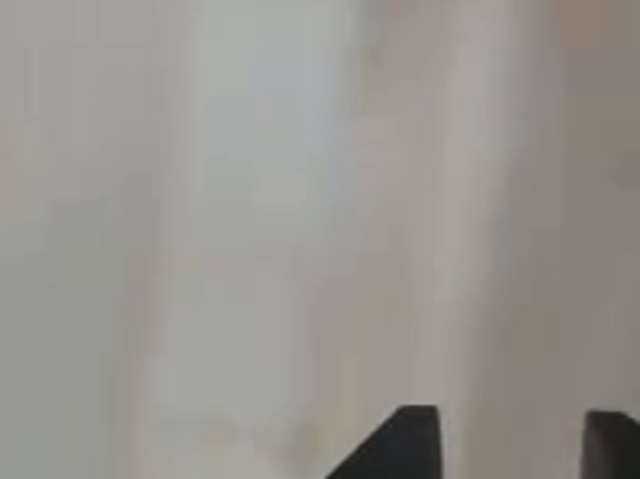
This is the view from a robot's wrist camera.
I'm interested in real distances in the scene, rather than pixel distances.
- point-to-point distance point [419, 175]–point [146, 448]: 0.109 metres
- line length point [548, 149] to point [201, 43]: 0.106 metres
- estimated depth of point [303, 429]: 0.301 metres
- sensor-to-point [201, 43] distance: 0.288 metres
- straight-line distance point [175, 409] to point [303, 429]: 0.037 metres
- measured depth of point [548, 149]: 0.310 metres
